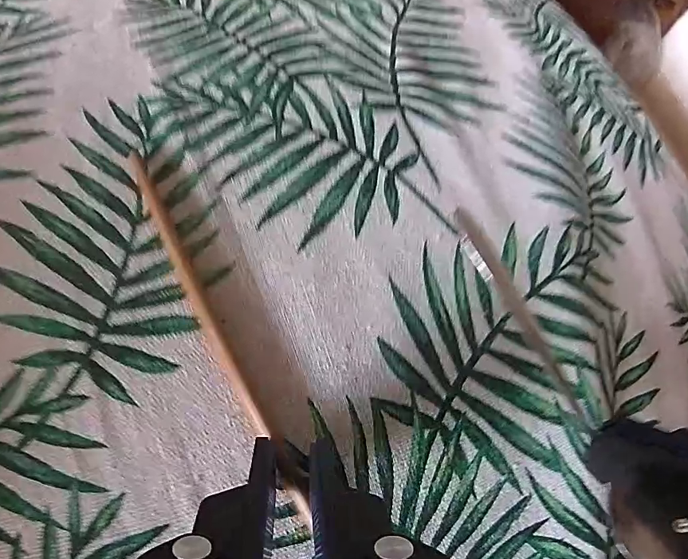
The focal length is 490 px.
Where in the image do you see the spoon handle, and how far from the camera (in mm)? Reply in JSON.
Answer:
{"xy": [516, 312], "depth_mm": 171}

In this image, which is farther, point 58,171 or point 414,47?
point 414,47

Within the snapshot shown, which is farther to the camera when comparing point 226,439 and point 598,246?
point 598,246

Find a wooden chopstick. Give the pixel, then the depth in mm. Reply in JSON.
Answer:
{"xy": [194, 290], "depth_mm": 140}

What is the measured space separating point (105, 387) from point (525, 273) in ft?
0.495

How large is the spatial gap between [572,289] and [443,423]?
84 mm

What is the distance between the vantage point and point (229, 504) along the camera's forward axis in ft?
0.275

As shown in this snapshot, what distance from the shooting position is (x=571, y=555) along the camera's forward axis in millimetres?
138

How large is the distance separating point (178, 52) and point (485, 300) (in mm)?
154

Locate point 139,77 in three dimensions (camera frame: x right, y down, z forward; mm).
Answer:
(-77, -81, 168)

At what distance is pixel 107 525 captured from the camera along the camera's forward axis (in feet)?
0.346

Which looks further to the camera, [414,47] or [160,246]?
[414,47]

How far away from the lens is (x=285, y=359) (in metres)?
0.139

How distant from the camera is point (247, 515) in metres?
0.081

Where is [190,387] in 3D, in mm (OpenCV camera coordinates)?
(-42, 30, 128)

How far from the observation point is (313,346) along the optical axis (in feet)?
0.470

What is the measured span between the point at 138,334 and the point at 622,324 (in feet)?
0.617

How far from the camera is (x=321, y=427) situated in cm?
13.4

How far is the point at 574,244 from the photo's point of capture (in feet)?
0.642
